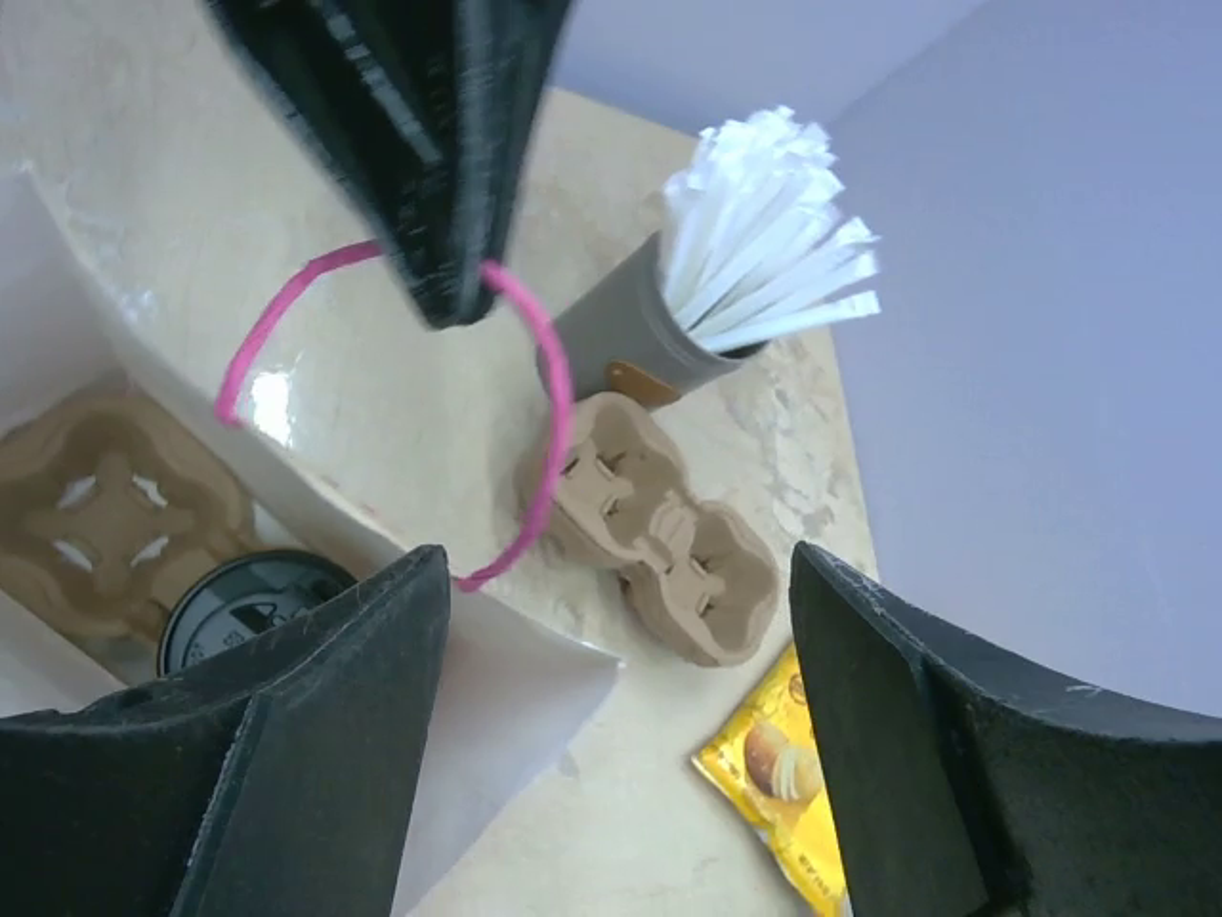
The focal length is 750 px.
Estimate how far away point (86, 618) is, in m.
0.372
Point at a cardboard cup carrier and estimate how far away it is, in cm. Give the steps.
Position in the image: (111, 501)
Endpoints: (17, 598), (192, 436)
Apparent span = √((192 - 17)² + (598 - 436)²) = 238 px
Physical span ≈ 11.3 cm
Depth = focal length × physical span / apparent span = 750 × 11.3 / 238 = 35.6 cm
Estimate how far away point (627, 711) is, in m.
0.547
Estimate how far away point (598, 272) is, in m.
0.640
